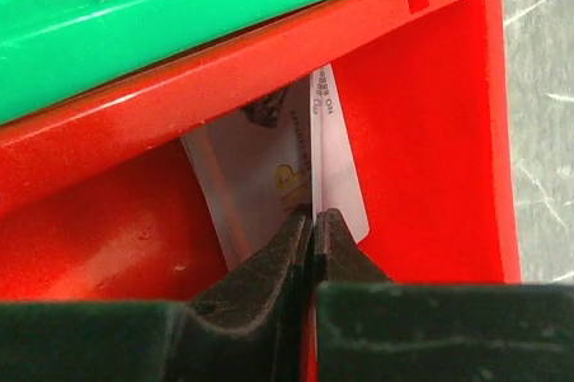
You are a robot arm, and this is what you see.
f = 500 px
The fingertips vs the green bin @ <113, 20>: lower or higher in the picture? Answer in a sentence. In the picture, the fingertips appear lower than the green bin @ <113, 20>.
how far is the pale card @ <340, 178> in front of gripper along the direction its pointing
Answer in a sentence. Only counting the approach direction, the pale card @ <340, 178> is forward of the fingertip plane by 33 mm.
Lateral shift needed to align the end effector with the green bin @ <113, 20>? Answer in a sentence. For the fingers to line up with the green bin @ <113, 20>, the hand should shift 28 mm left.
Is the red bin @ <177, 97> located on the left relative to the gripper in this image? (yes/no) Yes
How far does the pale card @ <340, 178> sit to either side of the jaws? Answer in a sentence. Taken left-right from the claw, the pale card @ <340, 178> is located 4 mm right.
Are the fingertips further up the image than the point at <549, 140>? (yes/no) No.
